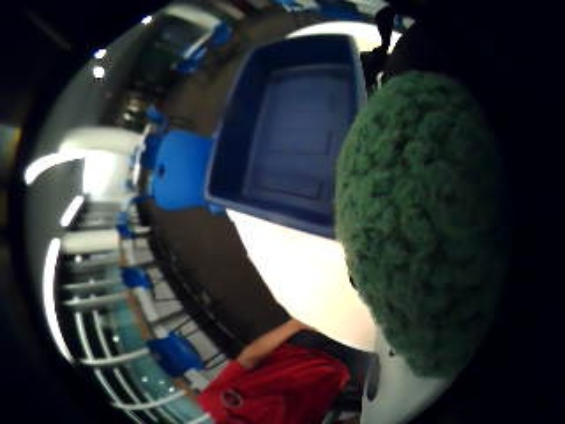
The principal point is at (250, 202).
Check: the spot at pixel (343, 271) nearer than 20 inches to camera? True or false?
True
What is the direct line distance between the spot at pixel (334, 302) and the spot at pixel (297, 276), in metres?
0.096 metres
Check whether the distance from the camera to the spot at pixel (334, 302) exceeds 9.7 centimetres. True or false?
True
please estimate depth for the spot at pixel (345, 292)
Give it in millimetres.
192 millimetres
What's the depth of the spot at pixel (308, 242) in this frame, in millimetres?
236 millimetres
